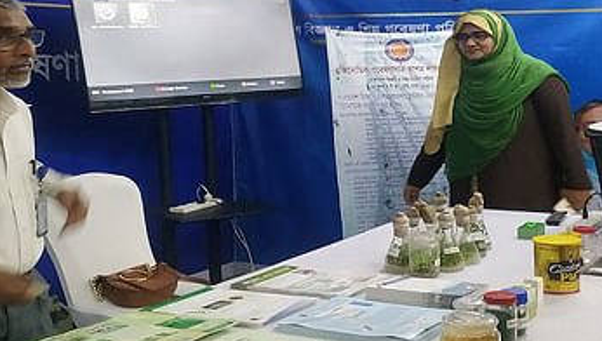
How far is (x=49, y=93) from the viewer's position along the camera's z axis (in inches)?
181

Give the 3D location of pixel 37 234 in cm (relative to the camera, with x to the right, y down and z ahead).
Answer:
(-67, 16, 256)

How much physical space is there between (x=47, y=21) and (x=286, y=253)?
199 cm

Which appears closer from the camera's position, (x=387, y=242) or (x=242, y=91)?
(x=387, y=242)

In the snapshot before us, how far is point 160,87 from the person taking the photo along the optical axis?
4.69 m

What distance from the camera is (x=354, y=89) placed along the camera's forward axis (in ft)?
17.2

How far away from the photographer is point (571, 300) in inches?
85.2

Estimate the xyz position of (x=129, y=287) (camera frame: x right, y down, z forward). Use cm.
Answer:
(-42, 29, 242)

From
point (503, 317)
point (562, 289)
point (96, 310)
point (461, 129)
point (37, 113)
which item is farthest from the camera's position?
point (37, 113)

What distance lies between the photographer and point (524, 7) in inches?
192

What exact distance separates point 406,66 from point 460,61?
142 cm

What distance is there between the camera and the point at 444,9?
513 centimetres

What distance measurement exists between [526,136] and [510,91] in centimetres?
19

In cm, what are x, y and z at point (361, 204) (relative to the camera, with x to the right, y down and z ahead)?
(34, 19, 528)

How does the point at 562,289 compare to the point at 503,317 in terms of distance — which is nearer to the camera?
the point at 503,317

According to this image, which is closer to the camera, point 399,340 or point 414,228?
point 399,340

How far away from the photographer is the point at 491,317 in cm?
162

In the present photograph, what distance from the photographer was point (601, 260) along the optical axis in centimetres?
247

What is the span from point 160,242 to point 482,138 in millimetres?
2205

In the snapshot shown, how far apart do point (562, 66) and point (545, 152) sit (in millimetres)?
1364

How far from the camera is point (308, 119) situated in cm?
556

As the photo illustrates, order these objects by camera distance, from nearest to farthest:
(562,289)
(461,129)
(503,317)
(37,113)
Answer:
(503,317)
(562,289)
(461,129)
(37,113)

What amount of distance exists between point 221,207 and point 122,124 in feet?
2.22
